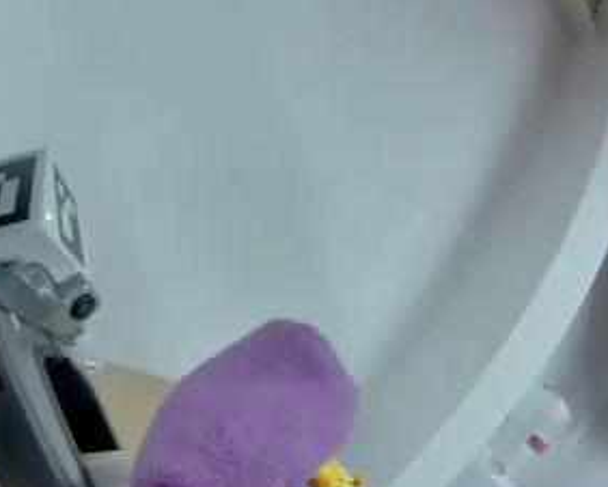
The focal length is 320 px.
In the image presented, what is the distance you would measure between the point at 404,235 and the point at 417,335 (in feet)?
1.296

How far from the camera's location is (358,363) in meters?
1.043

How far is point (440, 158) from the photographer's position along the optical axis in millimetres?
995

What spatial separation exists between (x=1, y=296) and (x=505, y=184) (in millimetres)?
1413

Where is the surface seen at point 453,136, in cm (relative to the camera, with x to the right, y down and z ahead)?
(44.9, -32.6, 100.3)

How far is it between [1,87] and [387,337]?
1206 millimetres

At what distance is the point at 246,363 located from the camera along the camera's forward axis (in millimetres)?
95

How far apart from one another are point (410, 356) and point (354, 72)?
91.3 centimetres

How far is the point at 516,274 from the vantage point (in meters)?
1.044

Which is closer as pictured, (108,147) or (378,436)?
(108,147)

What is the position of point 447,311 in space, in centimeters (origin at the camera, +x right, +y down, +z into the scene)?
(51.4, 21.9, 114.9)

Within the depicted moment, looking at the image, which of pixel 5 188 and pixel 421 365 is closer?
pixel 5 188

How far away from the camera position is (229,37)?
64.0cm

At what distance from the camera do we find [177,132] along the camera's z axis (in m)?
0.627

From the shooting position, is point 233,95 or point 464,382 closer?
point 233,95

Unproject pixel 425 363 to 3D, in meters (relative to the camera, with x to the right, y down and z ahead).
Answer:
(0.440, 0.394, 1.099)

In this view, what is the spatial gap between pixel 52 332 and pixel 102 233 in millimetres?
526

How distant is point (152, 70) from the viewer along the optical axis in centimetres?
57.9

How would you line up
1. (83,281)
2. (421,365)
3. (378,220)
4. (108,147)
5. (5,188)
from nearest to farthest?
1. (5,188)
2. (83,281)
3. (108,147)
4. (378,220)
5. (421,365)

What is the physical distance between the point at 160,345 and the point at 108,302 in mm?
167

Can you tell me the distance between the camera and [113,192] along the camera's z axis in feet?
1.913

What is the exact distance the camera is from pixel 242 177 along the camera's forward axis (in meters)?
0.714

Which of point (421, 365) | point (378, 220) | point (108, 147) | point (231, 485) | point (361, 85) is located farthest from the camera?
point (421, 365)
